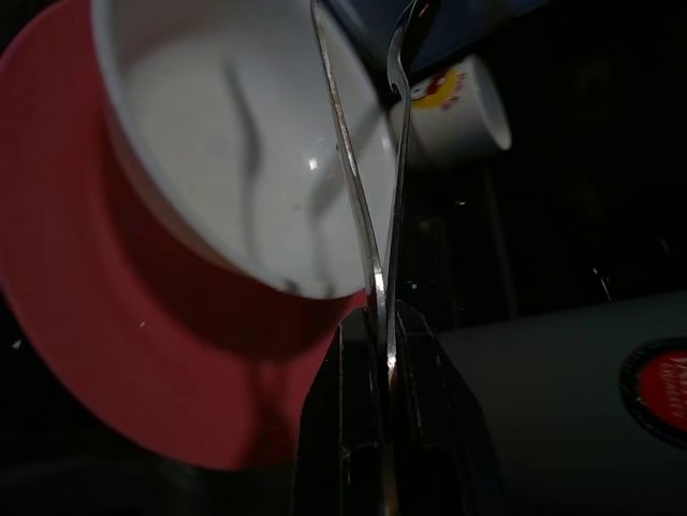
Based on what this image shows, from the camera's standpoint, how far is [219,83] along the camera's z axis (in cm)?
18.6

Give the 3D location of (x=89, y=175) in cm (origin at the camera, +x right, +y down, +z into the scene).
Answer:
(-8.6, -2.5, 14.6)

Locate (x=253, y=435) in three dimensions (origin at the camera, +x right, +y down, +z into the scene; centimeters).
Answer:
(-3.5, 7.2, 16.8)

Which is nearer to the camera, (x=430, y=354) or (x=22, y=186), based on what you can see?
(x=430, y=354)

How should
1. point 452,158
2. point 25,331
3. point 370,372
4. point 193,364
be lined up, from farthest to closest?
point 452,158 → point 193,364 → point 25,331 → point 370,372

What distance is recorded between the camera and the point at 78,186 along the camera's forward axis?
0.465ft

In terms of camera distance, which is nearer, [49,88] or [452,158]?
[49,88]

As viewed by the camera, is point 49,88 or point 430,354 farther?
point 49,88

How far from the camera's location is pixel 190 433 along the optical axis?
14.6 cm

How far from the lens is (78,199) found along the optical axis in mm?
141

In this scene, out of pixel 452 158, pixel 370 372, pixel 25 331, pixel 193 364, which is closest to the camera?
pixel 370 372

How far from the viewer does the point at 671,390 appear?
0.180 meters

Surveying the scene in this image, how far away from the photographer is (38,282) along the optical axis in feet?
0.400

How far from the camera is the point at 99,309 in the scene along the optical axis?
13.6 cm

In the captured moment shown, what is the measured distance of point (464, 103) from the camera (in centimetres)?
28.5

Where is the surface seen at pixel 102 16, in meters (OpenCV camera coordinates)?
(-0.065, -0.062, 0.116)

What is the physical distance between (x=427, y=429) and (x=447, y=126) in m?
0.248

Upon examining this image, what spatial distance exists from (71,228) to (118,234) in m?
0.015

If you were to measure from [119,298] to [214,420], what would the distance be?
0.055m

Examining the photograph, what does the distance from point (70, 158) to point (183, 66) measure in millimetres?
56

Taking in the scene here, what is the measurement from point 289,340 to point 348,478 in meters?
0.145

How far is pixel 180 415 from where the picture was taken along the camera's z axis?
0.478 feet

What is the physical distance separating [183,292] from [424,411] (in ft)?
0.398
